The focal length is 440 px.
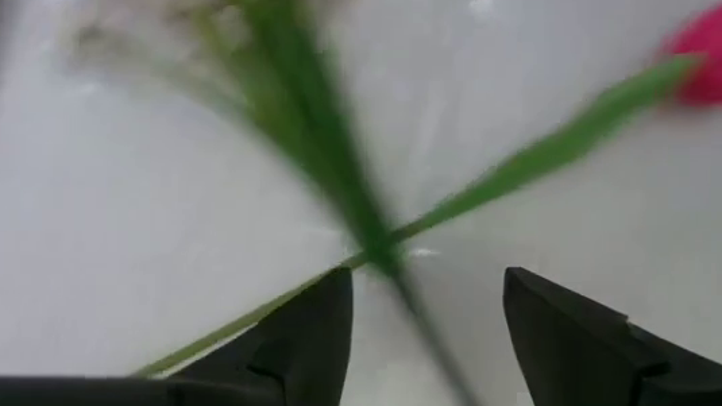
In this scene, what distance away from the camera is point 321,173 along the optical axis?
0.189m

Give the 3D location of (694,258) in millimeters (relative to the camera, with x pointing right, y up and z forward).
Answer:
(122, -20, 150)

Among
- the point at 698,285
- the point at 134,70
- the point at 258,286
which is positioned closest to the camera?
the point at 698,285

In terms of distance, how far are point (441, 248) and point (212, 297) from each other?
10.1cm

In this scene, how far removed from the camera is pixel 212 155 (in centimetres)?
20.3

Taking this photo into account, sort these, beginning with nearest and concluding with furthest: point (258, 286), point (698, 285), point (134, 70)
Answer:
1. point (698, 285)
2. point (258, 286)
3. point (134, 70)

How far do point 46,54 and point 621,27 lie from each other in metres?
0.269

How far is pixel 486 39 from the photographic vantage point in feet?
0.591

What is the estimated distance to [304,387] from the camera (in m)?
0.065

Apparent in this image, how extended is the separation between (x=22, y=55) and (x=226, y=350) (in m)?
0.247

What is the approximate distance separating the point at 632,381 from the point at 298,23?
191 millimetres

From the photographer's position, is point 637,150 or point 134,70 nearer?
point 637,150

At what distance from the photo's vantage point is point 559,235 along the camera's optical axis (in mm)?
162

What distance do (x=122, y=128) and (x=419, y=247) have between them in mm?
152

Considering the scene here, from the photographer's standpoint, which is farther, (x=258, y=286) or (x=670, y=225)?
(x=258, y=286)

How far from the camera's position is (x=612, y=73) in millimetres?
166

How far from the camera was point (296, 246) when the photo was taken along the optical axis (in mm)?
187

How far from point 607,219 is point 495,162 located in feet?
0.155

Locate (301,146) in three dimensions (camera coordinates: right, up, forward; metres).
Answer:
(-0.025, 0.024, 0.193)

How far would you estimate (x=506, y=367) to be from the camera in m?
0.160

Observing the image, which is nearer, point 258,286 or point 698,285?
point 698,285

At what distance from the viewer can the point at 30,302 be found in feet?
0.704

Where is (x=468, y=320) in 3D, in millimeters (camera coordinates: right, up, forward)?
(42, -46, 166)
